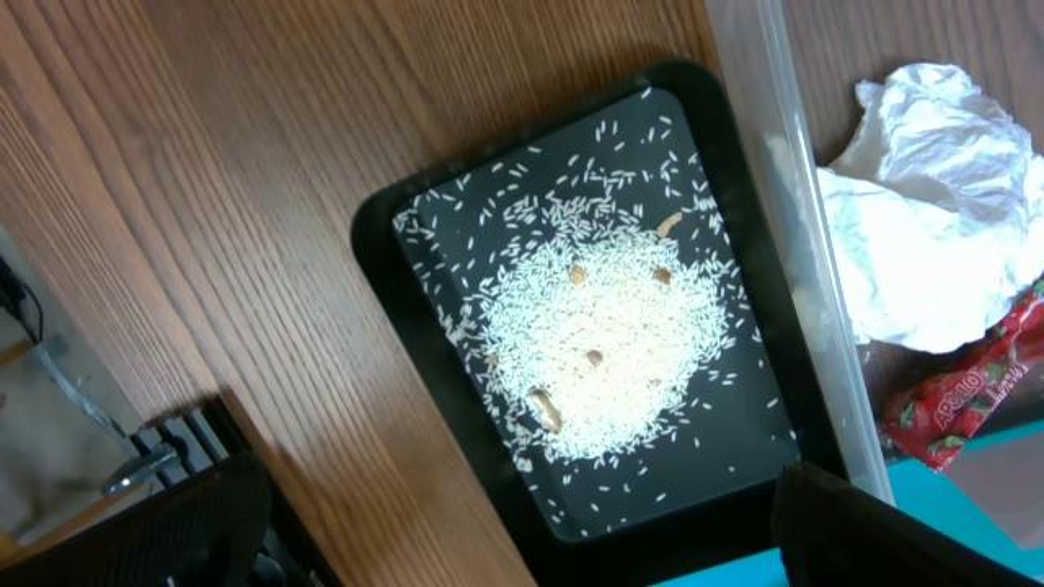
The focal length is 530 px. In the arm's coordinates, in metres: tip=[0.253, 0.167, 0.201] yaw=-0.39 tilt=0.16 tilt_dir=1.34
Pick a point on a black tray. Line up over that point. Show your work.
Black tray: pixel (708, 532)
Spot straight below the gripper: (532, 247)
Gap right in the picture ≈ 0.113 m
Gap up in the picture ≈ -0.176 m
Picture right, in the arm's axes = (cos(yaw), sin(yaw)) = (cos(-0.39), sin(-0.39)) = (0.925, -0.380)
Picture up, in the arm's axes = (-sin(yaw), cos(yaw)) = (0.380, 0.925)
Move = gap right × picture right + gap up × picture up = 0.113 × (0.925, -0.380) + (-0.176) × (0.380, 0.925) = (0.038, -0.206) m
Goal = tip + move = (0.253, 0.167) + (0.038, -0.206) = (0.291, -0.039) m
Length of the move = √(0.038² + (-0.206)²) = 0.209 m
Lined up before the move (within 0.02 m)? 0.209 ≥ 0.02, so no
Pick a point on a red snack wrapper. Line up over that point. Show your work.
Red snack wrapper: pixel (937, 413)
Spot straight below the gripper: (532, 247)
Gap right in the picture ≈ 0.211 m
Gap up in the picture ≈ -0.074 m
Picture right, in the arm's axes = (cos(yaw), sin(yaw)) = (cos(-0.39), sin(-0.39)) = (0.925, -0.380)
Picture up, in the arm's axes = (-sin(yaw), cos(yaw)) = (0.380, 0.925)
Move = gap right × picture right + gap up × picture up = 0.211 × (0.925, -0.380) + (-0.074) × (0.380, 0.925) = (0.167, -0.149) m
Goal = tip + move = (0.253, 0.167) + (0.167, -0.149) = (0.420, 0.018) m
Length of the move = √(0.167² + (-0.149)²) = 0.224 m
Lined up before the move (within 0.02 m)? 0.224 ≥ 0.02, so no
